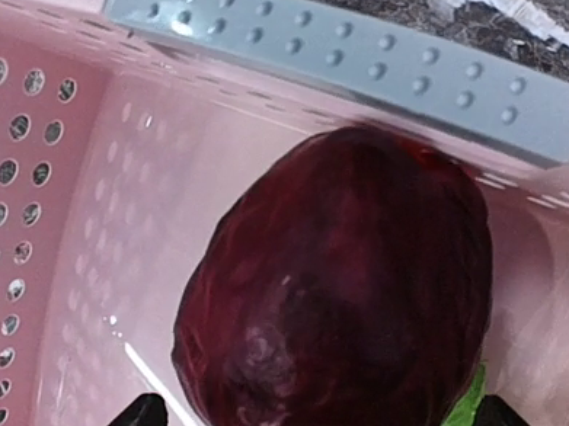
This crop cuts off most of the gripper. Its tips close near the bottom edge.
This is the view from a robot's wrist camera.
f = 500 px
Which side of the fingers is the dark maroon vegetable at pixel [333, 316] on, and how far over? Approximately 0.2 centimeters to the right.
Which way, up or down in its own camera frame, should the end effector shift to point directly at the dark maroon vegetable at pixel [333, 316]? Move up in the image.
